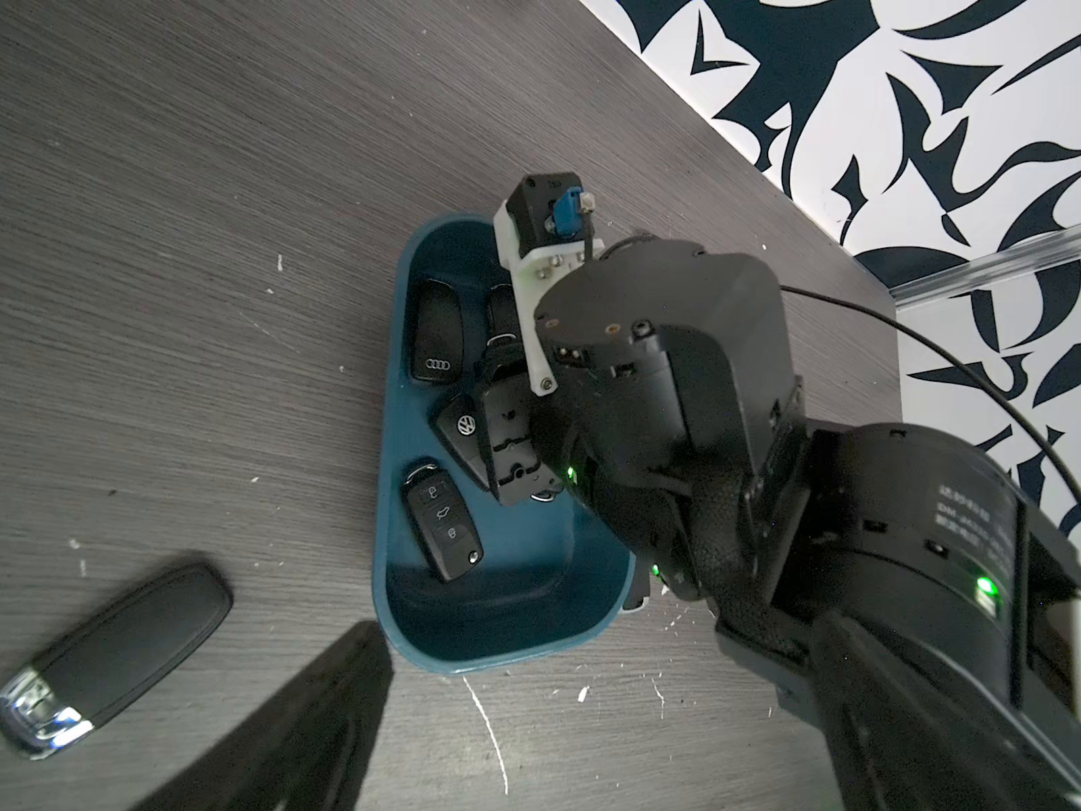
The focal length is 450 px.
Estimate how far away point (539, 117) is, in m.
0.416
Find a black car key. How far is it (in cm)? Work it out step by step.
Pixel: (436, 508)
Endpoints: (416, 467), (466, 573)
Apparent size = √((466 − 416)² + (573 − 467)²) = 117 px
Real size ≈ 7.1 cm
Depth = focal length × real size ÷ apparent size = 450 × 7.1 ÷ 117 = 27.3 cm
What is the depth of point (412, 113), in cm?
34.2
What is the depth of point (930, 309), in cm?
82.3
